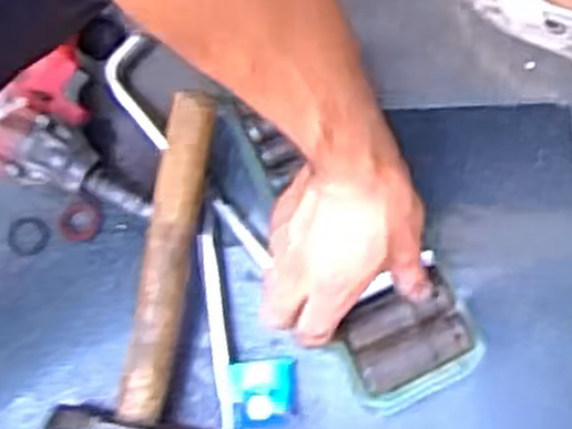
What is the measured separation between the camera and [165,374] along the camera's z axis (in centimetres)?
64.0

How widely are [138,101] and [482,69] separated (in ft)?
0.90

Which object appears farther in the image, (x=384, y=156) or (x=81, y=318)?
(x=81, y=318)

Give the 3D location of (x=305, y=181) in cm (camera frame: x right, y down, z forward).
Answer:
(1.3, -2.1, 55.9)

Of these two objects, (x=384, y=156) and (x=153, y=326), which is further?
(x=153, y=326)

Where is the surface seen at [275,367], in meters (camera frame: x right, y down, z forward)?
(-0.006, 0.107, 0.644)

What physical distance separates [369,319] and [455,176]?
127 millimetres

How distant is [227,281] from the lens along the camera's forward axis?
0.68 m

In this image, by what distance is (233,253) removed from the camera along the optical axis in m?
0.68

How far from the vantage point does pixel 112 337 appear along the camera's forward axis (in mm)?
683

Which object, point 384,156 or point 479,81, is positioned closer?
point 384,156

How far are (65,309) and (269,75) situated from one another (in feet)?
1.09

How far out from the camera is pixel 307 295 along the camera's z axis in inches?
22.63

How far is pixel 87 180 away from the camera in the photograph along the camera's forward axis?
667mm

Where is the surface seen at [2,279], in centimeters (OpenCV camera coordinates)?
(-21.2, 4.7, 70.9)

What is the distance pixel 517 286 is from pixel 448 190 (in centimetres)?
8.8

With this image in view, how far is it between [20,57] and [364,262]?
0.23 m

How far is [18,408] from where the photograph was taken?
0.68 metres

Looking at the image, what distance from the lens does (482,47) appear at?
26.78 inches

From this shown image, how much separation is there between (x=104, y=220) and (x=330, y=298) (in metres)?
0.22

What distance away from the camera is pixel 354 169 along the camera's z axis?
1.661ft
